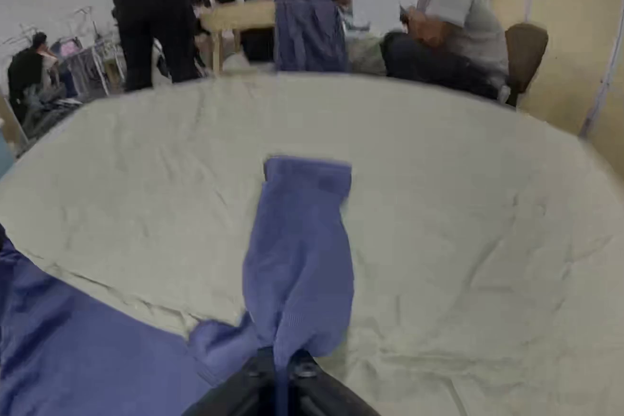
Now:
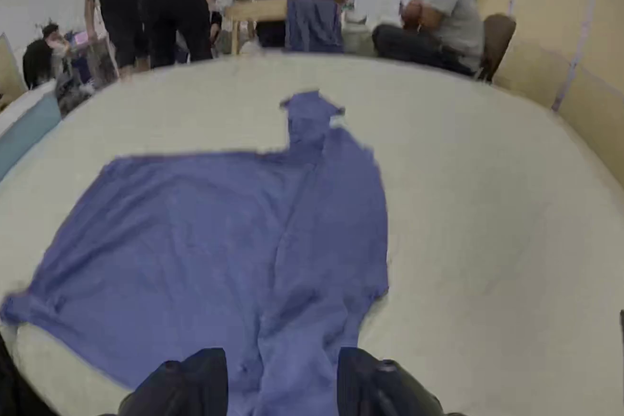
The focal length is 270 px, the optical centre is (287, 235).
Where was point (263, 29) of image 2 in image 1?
[249, 38]
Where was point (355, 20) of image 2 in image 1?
[357, 27]
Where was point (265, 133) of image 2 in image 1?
[224, 245]
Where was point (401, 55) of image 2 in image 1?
[413, 74]
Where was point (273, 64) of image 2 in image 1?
[256, 89]
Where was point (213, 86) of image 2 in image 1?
[169, 129]
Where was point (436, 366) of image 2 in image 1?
out of view
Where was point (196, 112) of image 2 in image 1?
[134, 183]
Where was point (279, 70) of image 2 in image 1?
[262, 101]
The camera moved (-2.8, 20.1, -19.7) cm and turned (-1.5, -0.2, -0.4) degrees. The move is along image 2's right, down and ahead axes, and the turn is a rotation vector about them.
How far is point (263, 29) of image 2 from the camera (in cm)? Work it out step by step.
Match in image 1: (249, 38)
Lens distortion: too large to triangulate
Depth ≈ 107.7 cm
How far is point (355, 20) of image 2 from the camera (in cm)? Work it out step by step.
Match in image 1: (357, 27)
Lens distortion: too large to triangulate
Depth ≈ 157.1 cm
